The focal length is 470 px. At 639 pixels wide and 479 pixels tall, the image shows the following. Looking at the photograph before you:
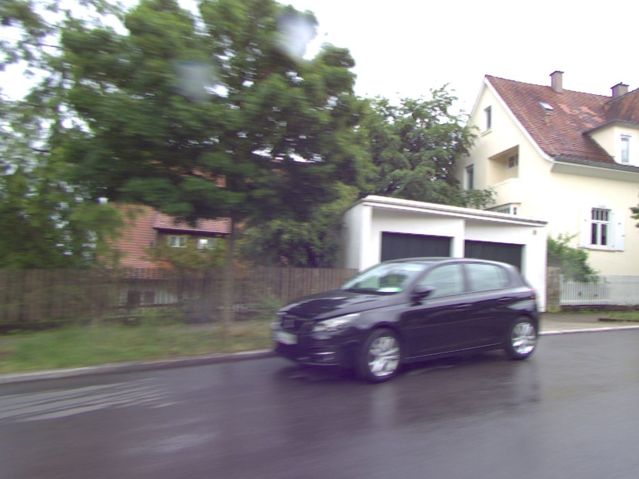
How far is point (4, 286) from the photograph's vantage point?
9.46m

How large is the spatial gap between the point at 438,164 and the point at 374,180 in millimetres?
3963

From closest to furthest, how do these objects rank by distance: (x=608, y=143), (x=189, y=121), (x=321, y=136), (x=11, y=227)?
(x=189, y=121) < (x=321, y=136) < (x=11, y=227) < (x=608, y=143)

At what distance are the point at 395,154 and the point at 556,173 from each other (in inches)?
295

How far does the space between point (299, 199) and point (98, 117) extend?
336 cm

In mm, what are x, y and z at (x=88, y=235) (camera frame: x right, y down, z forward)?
(-4942, -77, 10317)

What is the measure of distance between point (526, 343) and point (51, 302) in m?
9.01

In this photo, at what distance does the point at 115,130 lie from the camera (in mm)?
6500

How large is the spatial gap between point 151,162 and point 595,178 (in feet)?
59.3

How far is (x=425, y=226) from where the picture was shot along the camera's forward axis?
46.1 feet

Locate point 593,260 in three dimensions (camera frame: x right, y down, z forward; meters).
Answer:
(11.44, 0.84, 19.19)

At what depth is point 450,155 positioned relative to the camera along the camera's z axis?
2686cm

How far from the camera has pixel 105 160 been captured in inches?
274

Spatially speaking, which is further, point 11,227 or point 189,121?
point 11,227

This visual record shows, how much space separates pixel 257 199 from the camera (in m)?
8.67

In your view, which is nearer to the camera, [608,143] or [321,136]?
[321,136]

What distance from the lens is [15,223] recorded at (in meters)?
11.4

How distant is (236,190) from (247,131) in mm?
1006

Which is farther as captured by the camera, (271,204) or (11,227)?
(11,227)

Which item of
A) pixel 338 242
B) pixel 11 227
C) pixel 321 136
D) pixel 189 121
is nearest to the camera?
pixel 189 121

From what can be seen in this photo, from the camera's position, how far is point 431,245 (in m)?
14.3

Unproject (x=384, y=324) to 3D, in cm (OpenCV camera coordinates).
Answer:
(82, 102, 586)

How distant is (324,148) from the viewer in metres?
7.58
